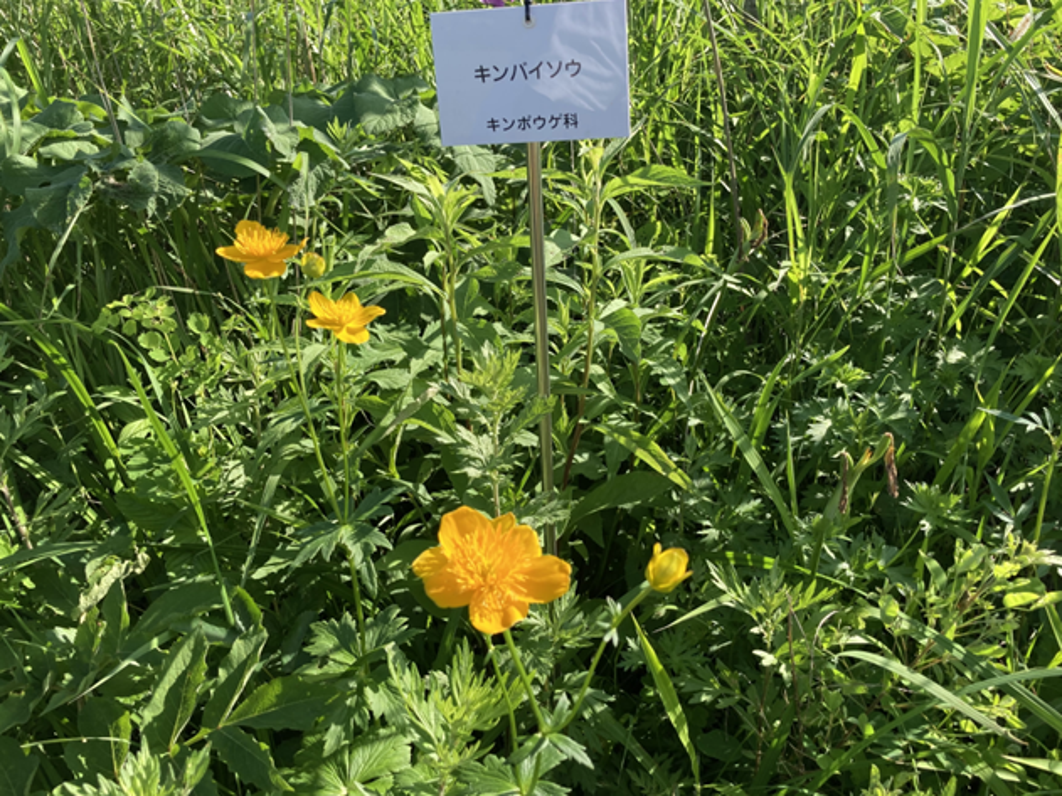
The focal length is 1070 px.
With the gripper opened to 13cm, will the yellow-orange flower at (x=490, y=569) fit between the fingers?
yes
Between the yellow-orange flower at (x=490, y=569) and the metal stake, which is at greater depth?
metal stake
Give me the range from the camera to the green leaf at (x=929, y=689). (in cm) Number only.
53.9
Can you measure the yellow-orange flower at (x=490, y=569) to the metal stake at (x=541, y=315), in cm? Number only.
18.2
